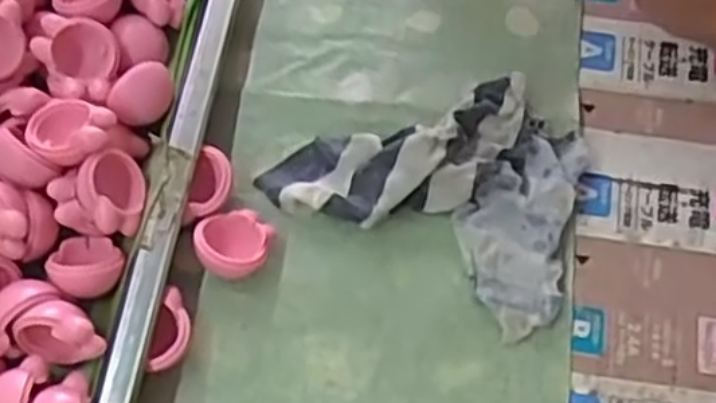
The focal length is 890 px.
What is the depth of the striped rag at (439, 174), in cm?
36.5
